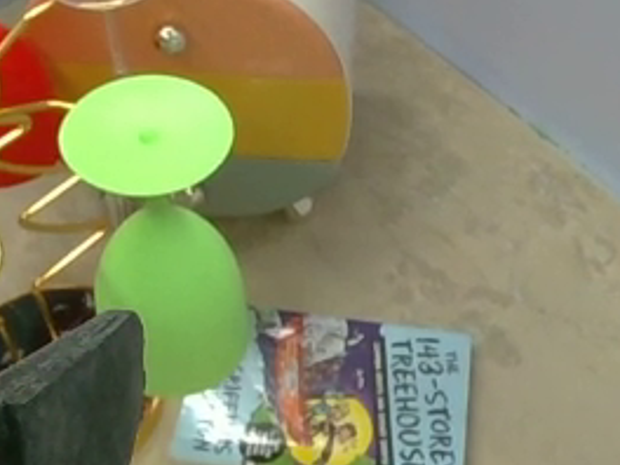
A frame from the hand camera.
For someone facing the camera, would it be right to tell them the book is on their right compared to the disc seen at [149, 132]? Answer: No.
If the book is towed to the right on screen, is it being pulled toward the disc? Answer: No.
